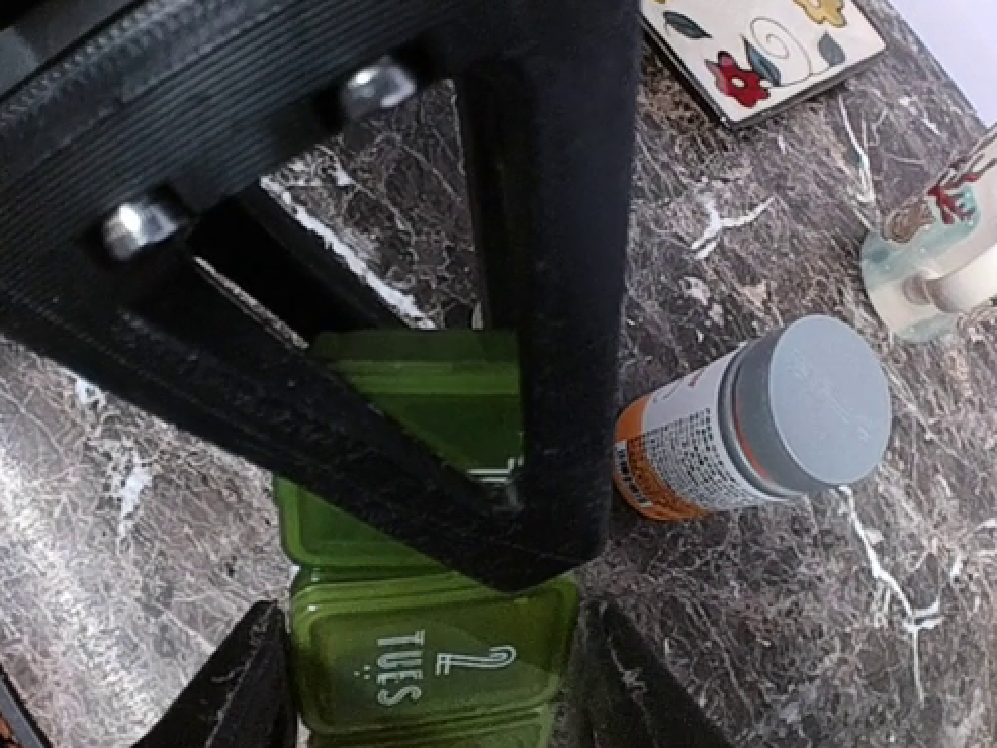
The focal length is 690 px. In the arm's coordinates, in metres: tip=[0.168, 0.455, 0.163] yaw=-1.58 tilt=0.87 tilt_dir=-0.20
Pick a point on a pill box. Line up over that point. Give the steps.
Pill box: pixel (427, 656)
Spot straight below the gripper: (432, 634)
Offset right in the picture ≈ -0.001 m
Offset up in the picture ≈ -0.002 m
Picture right, in the arm's axes = (cos(yaw), sin(yaw)) = (cos(-1.58), sin(-1.58)) = (-0.009, -1.000)
Picture up, in the arm's axes = (-sin(yaw), cos(yaw)) = (1.000, -0.009)
Move = offset right * picture right + offset up * picture up = -0.001 * (-0.009, -1.000) + (-0.002) * (1.000, -0.009) = (-0.002, 0.001) m
Target = tip + move = (0.168, 0.455) + (-0.002, 0.001) = (0.166, 0.456) m
Distance to move = sqrt((-0.002)^2 + 0.001^2) = 0.002 m
Lined up already (within 0.02 m)? 0.002 < 0.02, so yes
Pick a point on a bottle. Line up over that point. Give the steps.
Bottle: pixel (753, 423)
Spot straight below the gripper: (432, 634)
Offset right in the picture ≈ 0.103 m
Offset up in the picture ≈ 0.045 m
Picture right, in the arm's axes = (cos(yaw), sin(yaw)) = (cos(-1.58), sin(-1.58)) = (-0.009, -1.000)
Picture up, in the arm's axes = (-sin(yaw), cos(yaw)) = (1.000, -0.009)
Move = offset right * picture right + offset up * picture up = 0.103 * (-0.009, -1.000) + 0.045 * (1.000, -0.009) = (0.044, -0.103) m
Target = tip + move = (0.168, 0.455) + (0.044, -0.103) = (0.212, 0.352) m
Distance to move = sqrt(0.044^2 + (-0.103)^2) = 0.112 m
Lined up already (within 0.02 m)? 0.112 >= 0.02, so no
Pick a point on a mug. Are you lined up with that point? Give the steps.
Mug: pixel (985, 223)
Spot straight below the gripper: (432, 634)
Offset right in the picture ≈ 0.267 m
Offset up in the picture ≈ 0.131 m
Picture right, in the arm's axes = (cos(yaw), sin(yaw)) = (cos(-1.58), sin(-1.58)) = (-0.009, -1.000)
Picture up, in the arm's axes = (-sin(yaw), cos(yaw)) = (1.000, -0.009)
Move = offset right * picture right + offset up * picture up = 0.267 * (-0.009, -1.000) + 0.131 * (1.000, -0.009) = (0.129, -0.268) m
Target = tip + move = (0.168, 0.455) + (0.129, -0.268) = (0.297, 0.187) m
Distance to move = sqrt(0.129^2 + (-0.268)^2) = 0.297 m
Lined up (within 0.02 m)? 0.297 >= 0.02, so no
